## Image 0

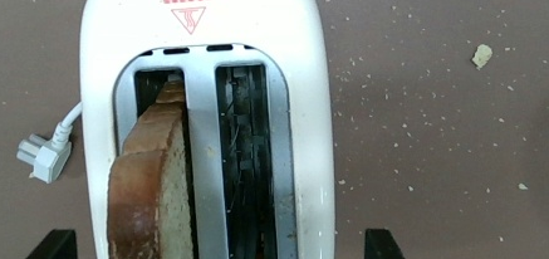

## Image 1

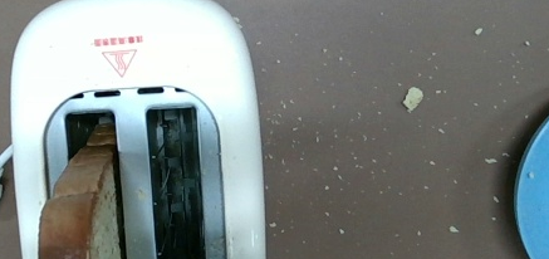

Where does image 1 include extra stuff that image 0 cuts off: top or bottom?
Top

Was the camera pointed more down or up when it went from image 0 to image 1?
Up

